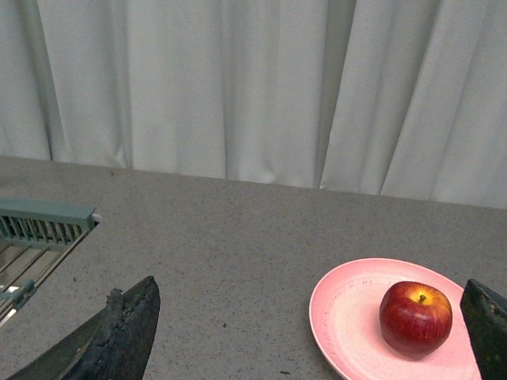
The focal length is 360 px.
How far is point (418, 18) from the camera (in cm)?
58.3
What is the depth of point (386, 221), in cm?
67.2
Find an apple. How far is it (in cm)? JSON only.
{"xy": [414, 309], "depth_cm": 38.5}
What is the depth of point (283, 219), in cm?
65.5
